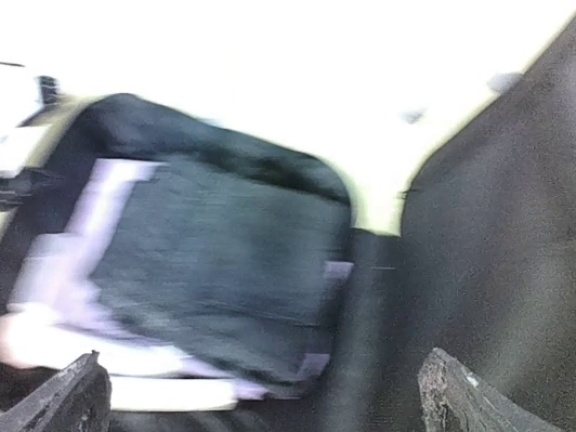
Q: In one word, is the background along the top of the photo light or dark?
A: Light
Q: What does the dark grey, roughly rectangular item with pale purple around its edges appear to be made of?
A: It appears to be made of fabric.
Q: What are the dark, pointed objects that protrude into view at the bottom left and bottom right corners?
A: Gripper fingers
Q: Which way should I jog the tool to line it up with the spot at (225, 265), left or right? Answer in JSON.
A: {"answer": "left"}
